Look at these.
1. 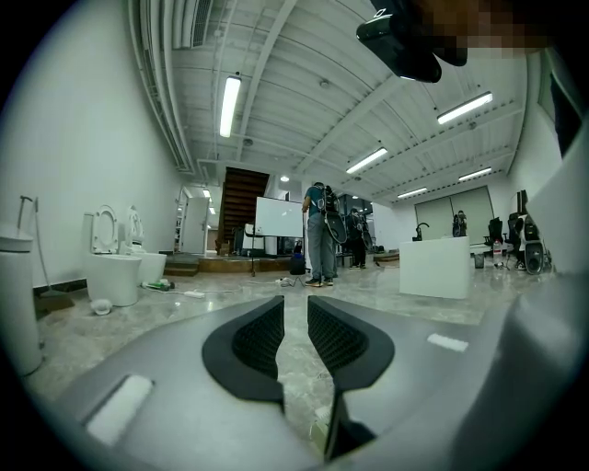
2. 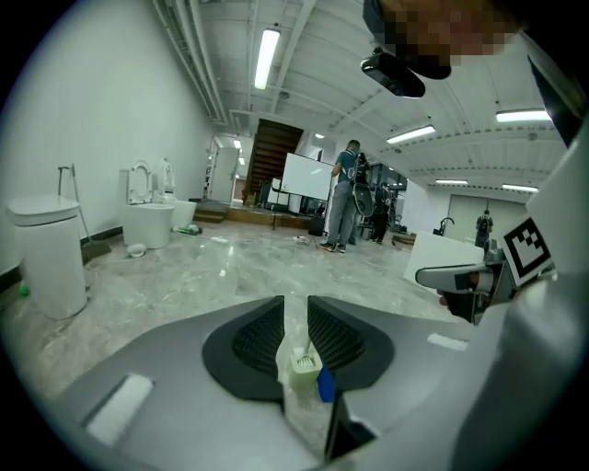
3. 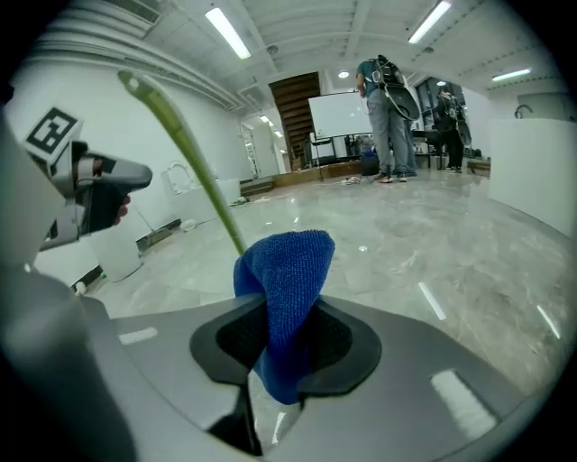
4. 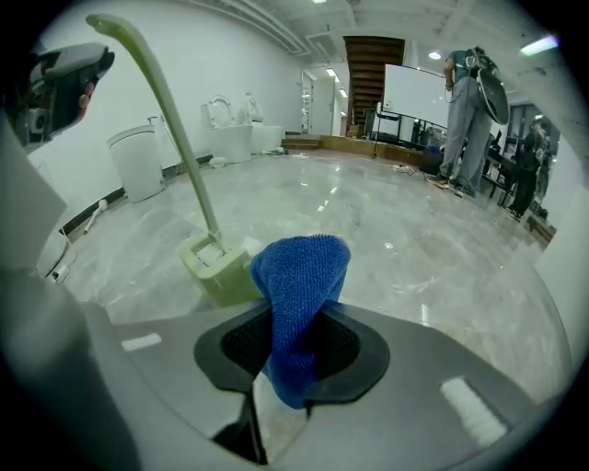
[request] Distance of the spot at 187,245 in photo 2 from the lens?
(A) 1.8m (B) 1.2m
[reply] (B)
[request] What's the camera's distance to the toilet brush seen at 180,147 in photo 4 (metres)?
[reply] 0.1m
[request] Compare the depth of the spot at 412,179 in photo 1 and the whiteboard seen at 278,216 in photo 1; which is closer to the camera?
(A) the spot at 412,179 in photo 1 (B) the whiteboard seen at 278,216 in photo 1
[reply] (B)
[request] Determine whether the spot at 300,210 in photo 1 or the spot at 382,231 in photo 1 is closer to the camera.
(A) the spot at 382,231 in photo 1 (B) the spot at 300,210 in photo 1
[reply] (B)
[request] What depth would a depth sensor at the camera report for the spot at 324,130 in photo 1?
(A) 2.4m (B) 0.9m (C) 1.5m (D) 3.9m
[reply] (A)
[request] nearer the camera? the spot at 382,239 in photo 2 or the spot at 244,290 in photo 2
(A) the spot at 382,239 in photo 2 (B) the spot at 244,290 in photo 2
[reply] (B)
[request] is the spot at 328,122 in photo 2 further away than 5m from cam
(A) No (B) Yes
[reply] (A)
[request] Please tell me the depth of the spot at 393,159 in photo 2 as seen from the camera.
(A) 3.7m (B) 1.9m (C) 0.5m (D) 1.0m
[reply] (A)
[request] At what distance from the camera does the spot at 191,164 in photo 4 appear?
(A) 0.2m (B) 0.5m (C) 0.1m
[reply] (C)
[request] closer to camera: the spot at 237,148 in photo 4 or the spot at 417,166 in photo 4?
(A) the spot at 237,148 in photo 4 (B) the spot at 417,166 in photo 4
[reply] (A)
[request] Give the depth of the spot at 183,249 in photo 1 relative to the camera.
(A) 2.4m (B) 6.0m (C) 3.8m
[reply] (C)
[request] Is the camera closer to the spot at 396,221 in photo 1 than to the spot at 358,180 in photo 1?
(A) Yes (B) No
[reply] (B)
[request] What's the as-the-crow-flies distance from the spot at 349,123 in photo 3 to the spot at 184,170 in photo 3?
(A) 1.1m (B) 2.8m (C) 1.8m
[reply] (B)
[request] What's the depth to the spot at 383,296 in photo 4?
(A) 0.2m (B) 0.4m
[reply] (A)
